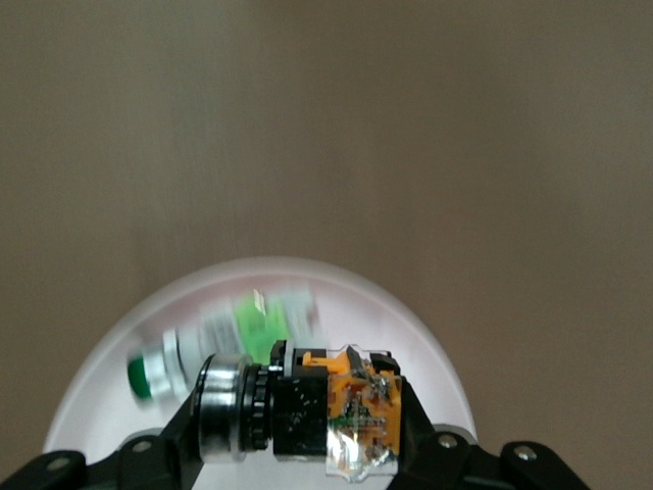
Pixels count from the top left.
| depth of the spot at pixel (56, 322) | 18.6 centimetres |
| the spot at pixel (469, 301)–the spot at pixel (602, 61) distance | 18.8 centimetres |
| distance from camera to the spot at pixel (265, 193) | 21.1 centimetres |
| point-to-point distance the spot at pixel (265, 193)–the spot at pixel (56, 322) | 11.8 centimetres |
